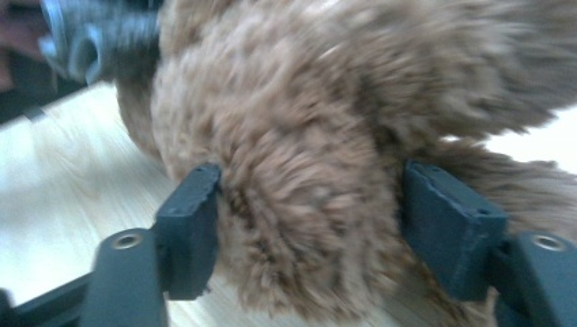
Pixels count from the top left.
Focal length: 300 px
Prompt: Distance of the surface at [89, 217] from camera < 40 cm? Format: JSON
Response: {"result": true}

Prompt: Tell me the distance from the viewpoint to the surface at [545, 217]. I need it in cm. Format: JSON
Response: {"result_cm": 8.3}

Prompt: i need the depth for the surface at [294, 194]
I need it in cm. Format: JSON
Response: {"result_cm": 8.1}

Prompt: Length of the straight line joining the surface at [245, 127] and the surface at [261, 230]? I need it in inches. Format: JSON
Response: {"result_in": 1.2}

